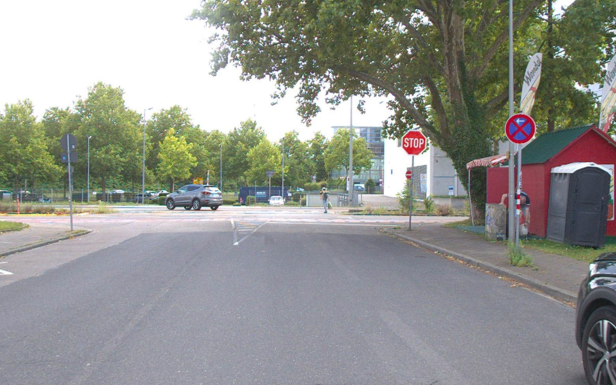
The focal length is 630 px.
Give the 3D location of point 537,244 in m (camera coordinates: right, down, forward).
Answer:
(5.89, 1.28, 16.33)

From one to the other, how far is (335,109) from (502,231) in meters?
13.8

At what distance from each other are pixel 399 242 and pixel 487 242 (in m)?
2.69

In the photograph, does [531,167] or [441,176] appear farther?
[441,176]

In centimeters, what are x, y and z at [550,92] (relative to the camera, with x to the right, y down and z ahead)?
(946, -371, 2478)

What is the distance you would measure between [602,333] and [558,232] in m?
13.3

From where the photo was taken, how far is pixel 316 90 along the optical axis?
28577mm

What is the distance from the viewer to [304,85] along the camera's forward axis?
95.0ft

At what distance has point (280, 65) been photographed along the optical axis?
26.1m

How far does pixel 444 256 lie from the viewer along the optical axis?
15.3 m

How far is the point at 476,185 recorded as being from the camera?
79.1 ft

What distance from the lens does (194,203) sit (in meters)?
43.0

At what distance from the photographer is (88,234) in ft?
69.3

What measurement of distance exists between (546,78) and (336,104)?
9587 mm

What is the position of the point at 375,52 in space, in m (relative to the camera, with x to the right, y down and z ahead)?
(3.44, -6.75, 31.88)

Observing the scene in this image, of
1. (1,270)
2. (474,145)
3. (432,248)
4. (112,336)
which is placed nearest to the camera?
(112,336)

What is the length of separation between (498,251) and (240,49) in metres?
14.6

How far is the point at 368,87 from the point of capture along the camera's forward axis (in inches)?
1132

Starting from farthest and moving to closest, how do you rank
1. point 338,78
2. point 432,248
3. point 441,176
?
point 441,176
point 338,78
point 432,248

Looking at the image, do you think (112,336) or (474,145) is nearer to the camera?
(112,336)

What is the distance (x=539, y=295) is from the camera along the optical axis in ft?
32.3

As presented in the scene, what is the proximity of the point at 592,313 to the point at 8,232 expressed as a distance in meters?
18.8

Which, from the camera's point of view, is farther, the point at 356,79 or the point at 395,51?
the point at 395,51
